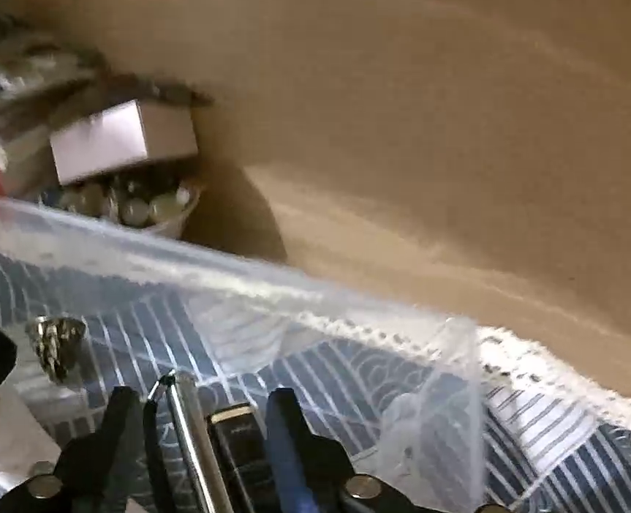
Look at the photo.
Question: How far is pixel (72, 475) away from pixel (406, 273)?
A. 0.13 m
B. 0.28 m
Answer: B. 0.28 m

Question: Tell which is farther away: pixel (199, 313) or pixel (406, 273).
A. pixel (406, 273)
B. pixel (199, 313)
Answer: A. pixel (406, 273)

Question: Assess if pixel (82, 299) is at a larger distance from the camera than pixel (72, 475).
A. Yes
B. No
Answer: A. Yes

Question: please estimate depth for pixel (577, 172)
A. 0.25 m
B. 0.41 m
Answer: A. 0.25 m

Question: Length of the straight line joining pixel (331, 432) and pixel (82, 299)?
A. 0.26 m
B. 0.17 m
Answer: B. 0.17 m

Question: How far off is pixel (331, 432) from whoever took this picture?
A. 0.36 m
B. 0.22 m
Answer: B. 0.22 m

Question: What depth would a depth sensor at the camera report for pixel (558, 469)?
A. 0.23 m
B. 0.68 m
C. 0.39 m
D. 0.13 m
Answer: A. 0.23 m

